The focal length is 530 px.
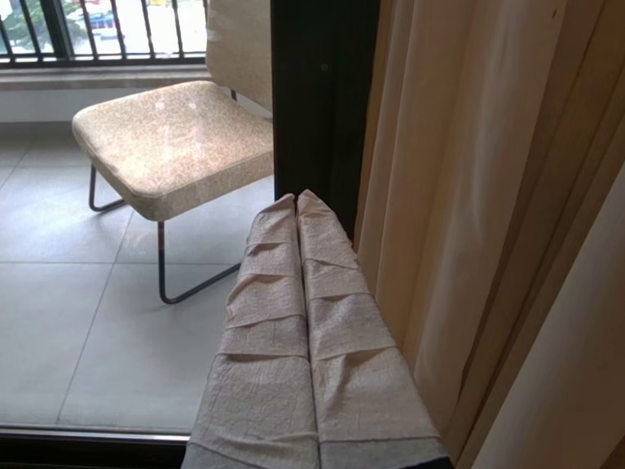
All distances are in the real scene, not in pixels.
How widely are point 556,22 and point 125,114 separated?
1.401 metres

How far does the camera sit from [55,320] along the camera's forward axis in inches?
55.69

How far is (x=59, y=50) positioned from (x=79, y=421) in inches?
58.78

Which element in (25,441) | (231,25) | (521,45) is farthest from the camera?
(231,25)

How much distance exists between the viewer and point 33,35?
1968 millimetres

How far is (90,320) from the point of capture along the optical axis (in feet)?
4.643

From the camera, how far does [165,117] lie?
4.952 feet

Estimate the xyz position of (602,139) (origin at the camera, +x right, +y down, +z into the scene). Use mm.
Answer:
(188, -62, 366)

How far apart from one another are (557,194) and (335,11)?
0.302 metres

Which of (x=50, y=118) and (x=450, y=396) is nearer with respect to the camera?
(x=450, y=396)

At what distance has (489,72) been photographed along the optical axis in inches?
15.79

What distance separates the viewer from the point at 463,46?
0.430 meters

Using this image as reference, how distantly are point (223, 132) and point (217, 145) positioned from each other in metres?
0.066

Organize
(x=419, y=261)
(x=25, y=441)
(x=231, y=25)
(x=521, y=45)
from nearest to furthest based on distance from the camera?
1. (x=521, y=45)
2. (x=419, y=261)
3. (x=25, y=441)
4. (x=231, y=25)

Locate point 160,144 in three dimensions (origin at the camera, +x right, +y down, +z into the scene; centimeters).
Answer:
(-42.1, -24.2, 141.3)

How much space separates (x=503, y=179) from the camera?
0.415 metres

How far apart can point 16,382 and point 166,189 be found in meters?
0.641

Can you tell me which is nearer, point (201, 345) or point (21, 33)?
point (201, 345)

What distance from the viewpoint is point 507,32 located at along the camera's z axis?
36.4 cm

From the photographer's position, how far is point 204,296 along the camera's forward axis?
1.479m

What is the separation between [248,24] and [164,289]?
0.776 m

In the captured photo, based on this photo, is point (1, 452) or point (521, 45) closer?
point (521, 45)

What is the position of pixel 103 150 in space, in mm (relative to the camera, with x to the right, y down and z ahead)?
(-576, -228, 1398)
